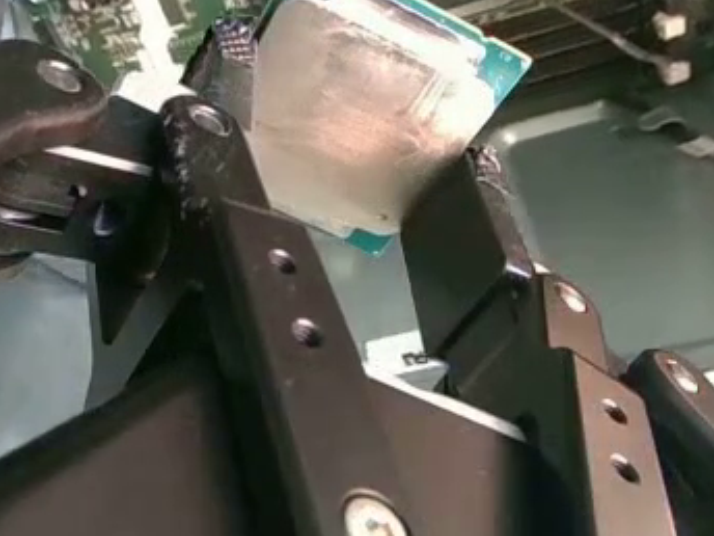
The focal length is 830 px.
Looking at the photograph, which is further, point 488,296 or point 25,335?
point 25,335

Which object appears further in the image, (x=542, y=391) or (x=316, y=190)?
(x=316, y=190)

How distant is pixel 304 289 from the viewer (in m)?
0.086

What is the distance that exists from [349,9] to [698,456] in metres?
0.082

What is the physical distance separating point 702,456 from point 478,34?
74 millimetres

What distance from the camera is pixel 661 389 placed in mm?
114

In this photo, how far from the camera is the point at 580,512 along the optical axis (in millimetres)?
81

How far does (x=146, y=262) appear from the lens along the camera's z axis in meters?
0.105

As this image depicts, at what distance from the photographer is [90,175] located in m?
0.100

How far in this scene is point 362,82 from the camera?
139 millimetres

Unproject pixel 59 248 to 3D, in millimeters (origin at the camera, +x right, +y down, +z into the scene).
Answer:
(-38, -2, 102)

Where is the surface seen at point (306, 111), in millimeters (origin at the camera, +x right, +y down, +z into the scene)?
(-9, -28, 143)

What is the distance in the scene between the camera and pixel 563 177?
31.9 centimetres

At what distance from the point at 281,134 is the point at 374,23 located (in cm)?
2.6

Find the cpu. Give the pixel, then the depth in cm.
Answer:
(358, 111), 14.3 cm

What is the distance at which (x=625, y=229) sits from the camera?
291mm

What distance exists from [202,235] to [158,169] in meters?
0.019

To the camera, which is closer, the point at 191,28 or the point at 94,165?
the point at 94,165
